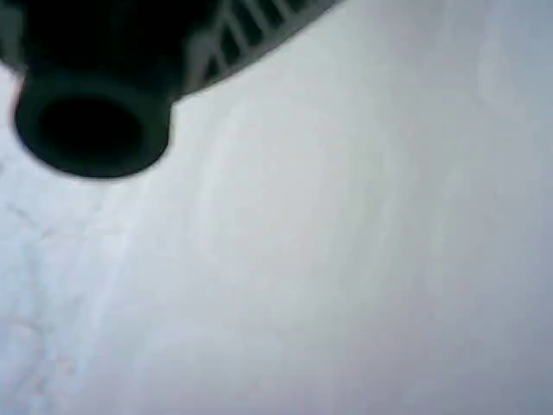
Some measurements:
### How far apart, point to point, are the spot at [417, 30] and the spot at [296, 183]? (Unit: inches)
Around 4.5 inches, point to point.

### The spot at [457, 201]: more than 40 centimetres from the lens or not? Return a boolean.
False

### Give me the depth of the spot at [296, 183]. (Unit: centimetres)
Somewhere near 24.9 centimetres.

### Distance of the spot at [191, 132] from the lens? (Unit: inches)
I'd estimate 9.6 inches.

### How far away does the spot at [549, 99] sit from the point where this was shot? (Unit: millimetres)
Somewhere near 235 millimetres.

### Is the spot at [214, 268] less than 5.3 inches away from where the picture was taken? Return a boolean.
False

